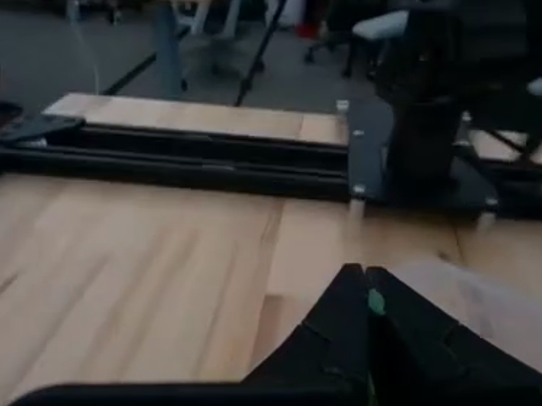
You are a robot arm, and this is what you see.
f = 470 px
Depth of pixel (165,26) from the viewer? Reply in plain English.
Estimated at 197.1 centimeters.
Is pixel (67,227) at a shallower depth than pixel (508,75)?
No
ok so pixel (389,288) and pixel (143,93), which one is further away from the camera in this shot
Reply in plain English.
My answer is pixel (143,93).
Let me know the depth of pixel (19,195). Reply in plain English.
40.9 centimeters, roughly.
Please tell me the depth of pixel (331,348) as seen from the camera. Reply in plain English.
Close to 6.6 centimeters.
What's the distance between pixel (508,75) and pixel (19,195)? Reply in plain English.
I'd say 38.7 centimeters.
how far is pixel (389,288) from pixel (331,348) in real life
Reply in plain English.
About 2.8 centimeters apart.
